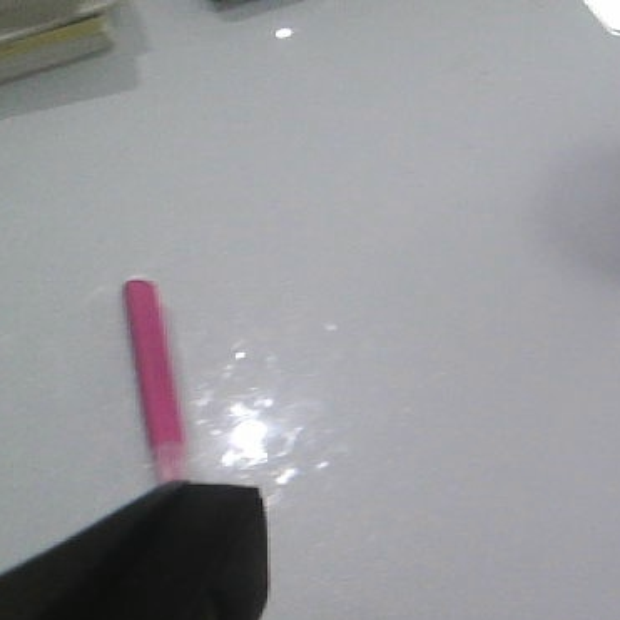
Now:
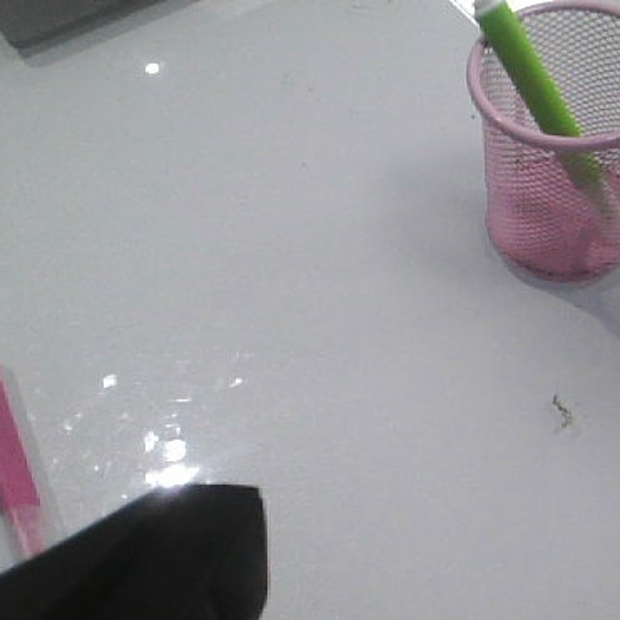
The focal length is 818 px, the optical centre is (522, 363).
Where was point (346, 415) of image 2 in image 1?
[481, 396]
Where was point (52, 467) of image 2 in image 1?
[200, 406]
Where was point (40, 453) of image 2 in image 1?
[191, 392]
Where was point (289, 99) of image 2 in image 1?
[454, 77]
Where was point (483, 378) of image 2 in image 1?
out of view
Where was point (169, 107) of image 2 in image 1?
[338, 73]
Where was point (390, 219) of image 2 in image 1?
[541, 208]
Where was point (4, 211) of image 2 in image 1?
[175, 154]
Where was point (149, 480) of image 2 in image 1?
[289, 432]
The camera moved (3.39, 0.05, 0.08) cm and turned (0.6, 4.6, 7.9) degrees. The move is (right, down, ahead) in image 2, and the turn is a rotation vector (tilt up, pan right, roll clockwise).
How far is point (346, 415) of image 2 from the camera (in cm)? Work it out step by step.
Same point in image 1: (481, 396)
Lens distortion: small
Without the rotation = (481, 396) rotated by (-0.6, -4.6, -7.9) degrees = (420, 415)
Disparity in x = 420 - 346 = 74 px
Pixels from centre = 420 - 522 = -102 px
Depth = (focal length × move right - pixels from centre × move ahead) / disparity = (818 × 3.39 - (-102) × 0.08) / 74 = (2773.02 - (-8.16)) / 74 = 2781.18 / 74 = 37.6 cm
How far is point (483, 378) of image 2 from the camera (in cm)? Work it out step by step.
Same point in image 1: out of view, so can't triangulate
Estimated depth ≈ 38.8 cm
